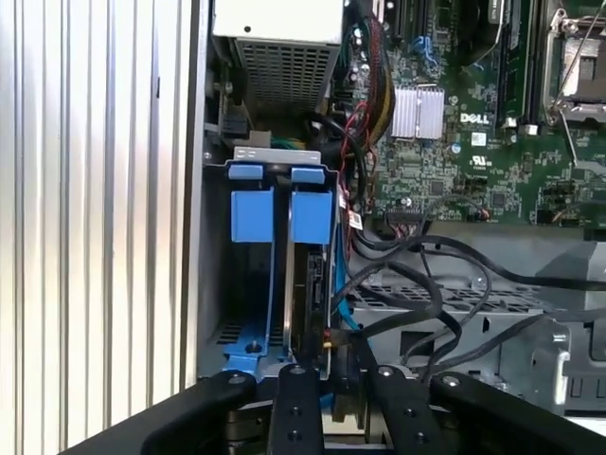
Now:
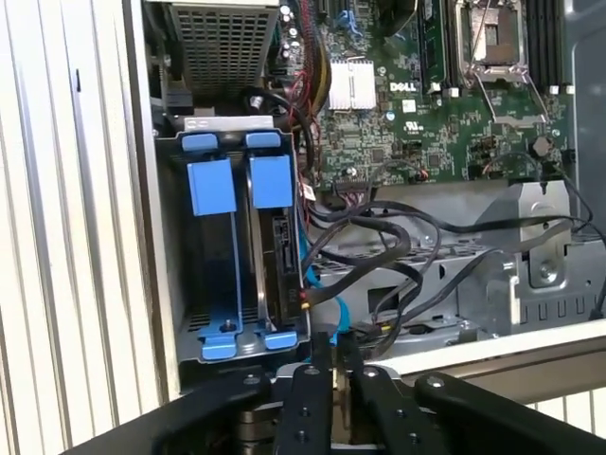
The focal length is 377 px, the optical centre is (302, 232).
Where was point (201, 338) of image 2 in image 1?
[226, 355]
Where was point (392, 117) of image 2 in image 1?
[458, 149]
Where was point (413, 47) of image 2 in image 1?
[492, 77]
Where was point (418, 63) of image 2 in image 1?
[495, 94]
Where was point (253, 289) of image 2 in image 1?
[281, 316]
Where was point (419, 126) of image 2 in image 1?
[488, 161]
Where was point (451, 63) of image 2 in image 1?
[533, 97]
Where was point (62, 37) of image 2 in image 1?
[149, 47]
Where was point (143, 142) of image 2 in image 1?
[192, 166]
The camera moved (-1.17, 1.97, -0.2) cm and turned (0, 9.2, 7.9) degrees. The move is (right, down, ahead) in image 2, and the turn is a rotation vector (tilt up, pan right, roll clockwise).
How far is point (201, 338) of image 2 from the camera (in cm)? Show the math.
Match in image 1: (226, 355)
Lens distortion: small
With the camera's turn undone = (226, 355) rotated by (0, -9.2, -7.9) degrees = (179, 374)
Disparity in y = 374 - 338 = 36 px
Pixels from centre = 374 - 232 = 142 px
Depth = (focal length × move down - pixels from centre × move ahead) / disparity = (377 × 1.97 - 142 × (-0.2)) / 36 = (742.69 - (-28.4)) / 36 = 771.09 / 36 = 21.4 cm
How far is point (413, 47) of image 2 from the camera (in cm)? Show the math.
Match in image 1: (492, 77)
Lens distortion: small
With the camera's turn undone = (492, 77) rotated by (0, -9.2, -7.9) degrees = (400, 67)
Disparity in y = 67 - 47 = 20 px
Pixels from centre = 67 - 232 = -165 px
Depth = (focal length × move down - pixels from centre × move ahead) / disparity = (377 × 1.97 - (-165) × (-0.2)) / 20 = (742.69 - 33) / 20 = 709.69 / 20 = 35.5 cm
